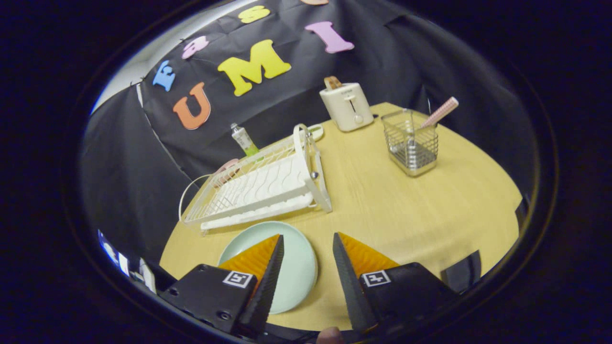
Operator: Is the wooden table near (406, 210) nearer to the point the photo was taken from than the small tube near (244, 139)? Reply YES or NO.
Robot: YES
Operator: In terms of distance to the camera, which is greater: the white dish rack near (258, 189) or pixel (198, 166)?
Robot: It's pixel (198, 166).
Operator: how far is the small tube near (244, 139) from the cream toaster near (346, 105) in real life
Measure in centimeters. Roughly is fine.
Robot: approx 41 cm
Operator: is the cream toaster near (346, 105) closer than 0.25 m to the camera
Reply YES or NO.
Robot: NO
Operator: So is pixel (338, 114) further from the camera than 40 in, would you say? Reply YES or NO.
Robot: NO
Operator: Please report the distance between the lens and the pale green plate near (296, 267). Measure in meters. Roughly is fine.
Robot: Its depth is about 0.18 m.
